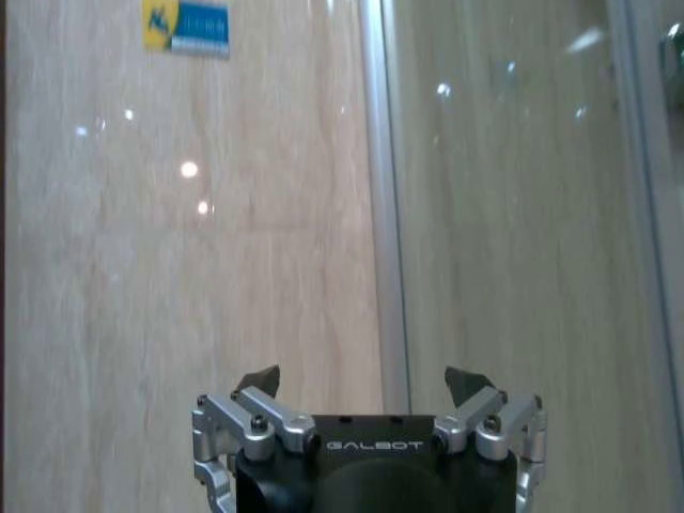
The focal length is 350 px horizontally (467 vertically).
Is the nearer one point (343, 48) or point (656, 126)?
point (656, 126)

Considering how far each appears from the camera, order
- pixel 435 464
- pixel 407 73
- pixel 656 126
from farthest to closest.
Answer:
1. pixel 407 73
2. pixel 656 126
3. pixel 435 464

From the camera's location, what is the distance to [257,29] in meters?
0.548

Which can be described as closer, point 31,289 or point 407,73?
point 31,289

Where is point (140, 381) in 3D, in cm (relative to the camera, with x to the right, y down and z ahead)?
(-27.0, 11.8, 45.1)

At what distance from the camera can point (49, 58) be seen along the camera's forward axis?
452 millimetres

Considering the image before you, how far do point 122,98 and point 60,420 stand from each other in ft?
1.056

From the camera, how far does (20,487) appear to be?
40.2cm

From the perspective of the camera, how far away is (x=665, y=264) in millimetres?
232

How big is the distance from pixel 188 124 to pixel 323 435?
1.543 feet

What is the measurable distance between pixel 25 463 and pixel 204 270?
0.851 feet

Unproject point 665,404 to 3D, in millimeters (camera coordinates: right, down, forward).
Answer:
(215, 73, 233)

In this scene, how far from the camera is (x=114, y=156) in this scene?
1.528 ft

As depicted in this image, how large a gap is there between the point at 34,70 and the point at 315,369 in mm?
479

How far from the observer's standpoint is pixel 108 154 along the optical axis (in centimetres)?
46.3

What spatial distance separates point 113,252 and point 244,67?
0.901 feet

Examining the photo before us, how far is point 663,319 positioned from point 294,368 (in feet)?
1.371

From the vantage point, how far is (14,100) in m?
0.435

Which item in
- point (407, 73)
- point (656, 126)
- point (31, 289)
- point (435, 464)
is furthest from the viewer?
point (407, 73)

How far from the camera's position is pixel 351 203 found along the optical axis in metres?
0.573

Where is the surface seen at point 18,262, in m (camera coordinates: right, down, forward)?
(-0.401, 0.001, 0.420)

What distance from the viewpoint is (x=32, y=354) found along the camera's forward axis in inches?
16.39

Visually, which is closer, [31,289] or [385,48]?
[31,289]
